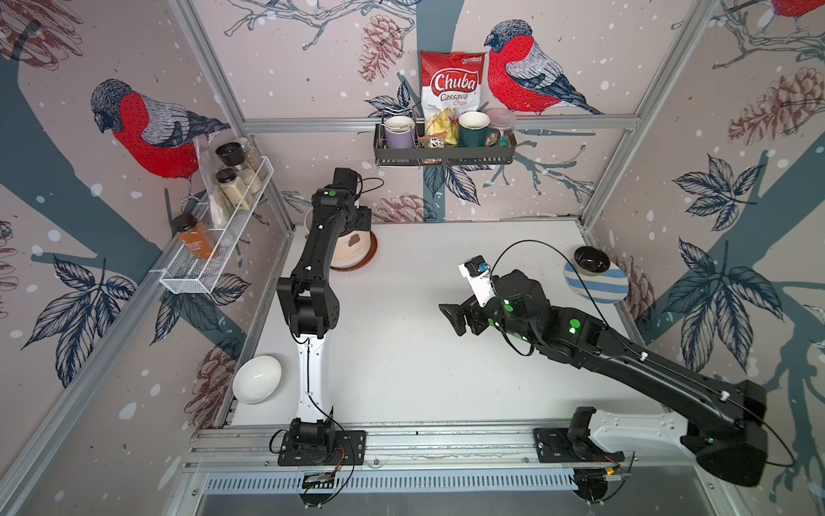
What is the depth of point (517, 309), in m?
0.504
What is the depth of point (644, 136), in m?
0.961
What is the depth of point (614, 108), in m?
0.952
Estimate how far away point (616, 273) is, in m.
1.061
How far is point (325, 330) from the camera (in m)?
0.623
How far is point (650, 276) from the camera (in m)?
0.944
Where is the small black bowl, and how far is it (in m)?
(589, 260), 1.078 m
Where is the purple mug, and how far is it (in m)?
(399, 130), 0.810 m
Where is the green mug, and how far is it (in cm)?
(474, 127), 80.7 cm
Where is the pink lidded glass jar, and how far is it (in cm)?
(502, 119), 86.2 cm
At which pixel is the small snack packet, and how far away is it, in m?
(432, 141), 0.860 m
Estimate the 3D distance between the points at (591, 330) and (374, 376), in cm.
59.4
